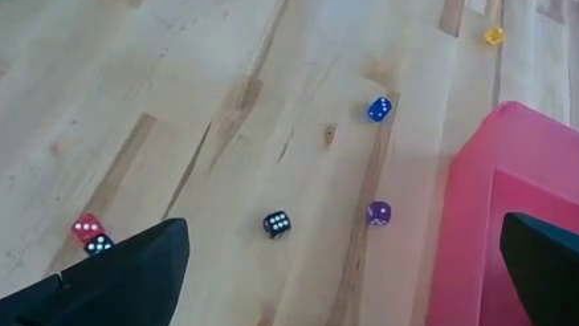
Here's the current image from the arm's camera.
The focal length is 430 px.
The pink tray @ (516, 196) is how far from the camera?
(A) 94 cm
(B) 155 cm
(C) 57 cm
(D) 35 cm

(D) 35 cm

How much larger is the depth of the spot at pixel (414, 162) than that of the spot at pixel (111, 170)?
(A) 6 cm
(B) 4 cm
(C) 9 cm

(A) 6 cm

How far from the camera would you say the spot at pixel (502, 62) is?
(A) 65 cm
(B) 18 cm
(C) 27 cm
(D) 42 cm

(D) 42 cm

Say the depth of the spot at pixel (235, 41).
(A) 35 cm
(B) 118 cm
(C) 64 cm
(D) 19 cm

(A) 35 cm

Determine the distance from the pink tray @ (516, 196) to the spot at pixel (138, 108).
(A) 12 cm
(B) 48 cm
(C) 30 cm
(D) 19 cm

(C) 30 cm

Taking depth into account, what's the distance between the spot at pixel (235, 41) and the spot at pixel (414, 162)?
(A) 9 cm
(B) 4 cm
(C) 17 cm
(D) 2 cm

(C) 17 cm

please estimate depth for the spot at pixel (98, 175)
(A) 27 cm
(B) 50 cm

(A) 27 cm

